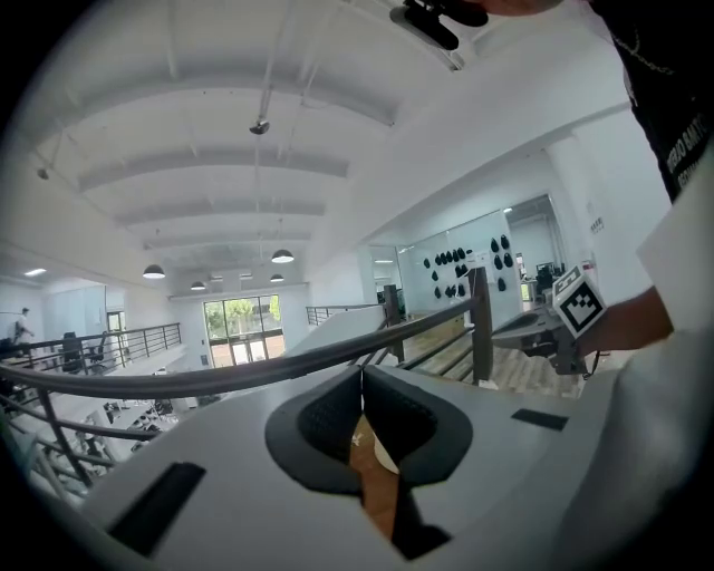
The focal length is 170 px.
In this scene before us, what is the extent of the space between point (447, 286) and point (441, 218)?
1.472m

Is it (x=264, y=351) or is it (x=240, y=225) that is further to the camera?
(x=264, y=351)

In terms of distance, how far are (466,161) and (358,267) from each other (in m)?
2.635

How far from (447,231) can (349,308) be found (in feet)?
9.283

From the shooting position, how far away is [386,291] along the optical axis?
2.498 meters

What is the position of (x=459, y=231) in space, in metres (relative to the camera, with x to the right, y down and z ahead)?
(2.086, -1.097, 3.120)

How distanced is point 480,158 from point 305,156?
2.713 metres

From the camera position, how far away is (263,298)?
612.5 centimetres

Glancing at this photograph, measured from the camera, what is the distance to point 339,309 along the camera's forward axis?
4.377m

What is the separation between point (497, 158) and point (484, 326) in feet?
4.901

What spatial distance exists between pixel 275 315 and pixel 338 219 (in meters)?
4.811

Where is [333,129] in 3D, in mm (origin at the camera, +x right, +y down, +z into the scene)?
(-390, -2354, 2021)

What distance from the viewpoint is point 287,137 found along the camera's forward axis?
1982mm

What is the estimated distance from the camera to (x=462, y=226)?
3.046 metres

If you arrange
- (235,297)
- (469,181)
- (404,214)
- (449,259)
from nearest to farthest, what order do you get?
(469,181) < (404,214) < (449,259) < (235,297)

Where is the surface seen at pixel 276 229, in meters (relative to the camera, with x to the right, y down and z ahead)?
(-2.466, -1.646, 4.619)

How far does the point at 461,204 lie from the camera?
238.4 centimetres

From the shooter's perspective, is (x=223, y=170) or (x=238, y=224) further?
(x=238, y=224)

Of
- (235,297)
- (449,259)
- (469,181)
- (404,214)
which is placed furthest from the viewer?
(235,297)

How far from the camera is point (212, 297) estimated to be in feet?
16.643

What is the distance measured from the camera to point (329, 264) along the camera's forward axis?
4.699 m

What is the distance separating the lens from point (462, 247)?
122.04 inches

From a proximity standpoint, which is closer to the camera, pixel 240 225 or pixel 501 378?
pixel 501 378
